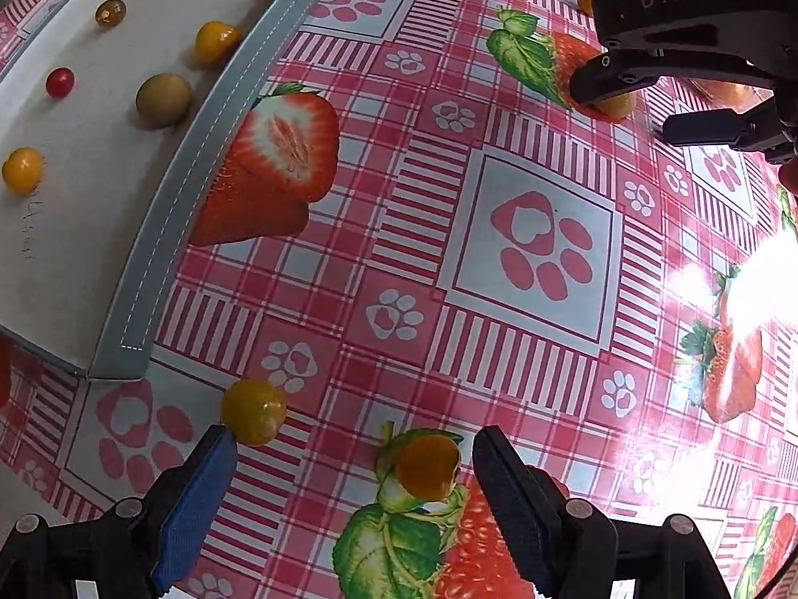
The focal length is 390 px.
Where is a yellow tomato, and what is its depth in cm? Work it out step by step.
Location: (251, 410)
Edge pixels: (246, 444), (260, 380)
Size in the image = √((260 - 246)² + (444 - 380)²) = 66 px
True size ≈ 2.1 cm
Depth = focal length × true size / size in the image = 390 × 2.1 / 66 = 12.4 cm
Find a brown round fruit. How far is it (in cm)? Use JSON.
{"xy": [162, 98], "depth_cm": 12.7}
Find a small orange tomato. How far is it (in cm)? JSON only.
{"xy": [217, 38], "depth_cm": 13.5}
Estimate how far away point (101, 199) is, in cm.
14.2
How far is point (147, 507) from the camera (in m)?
0.069
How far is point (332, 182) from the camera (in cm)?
14.4
